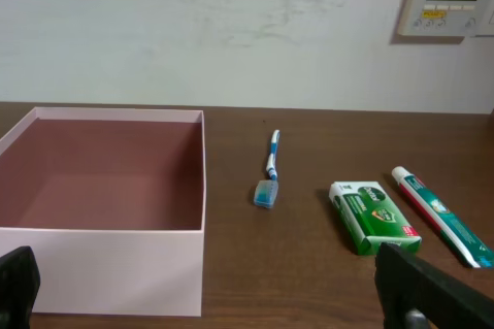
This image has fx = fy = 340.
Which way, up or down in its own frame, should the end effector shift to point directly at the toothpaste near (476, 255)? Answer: Down
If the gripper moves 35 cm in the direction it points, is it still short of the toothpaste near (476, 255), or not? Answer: No
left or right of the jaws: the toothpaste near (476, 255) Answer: Right
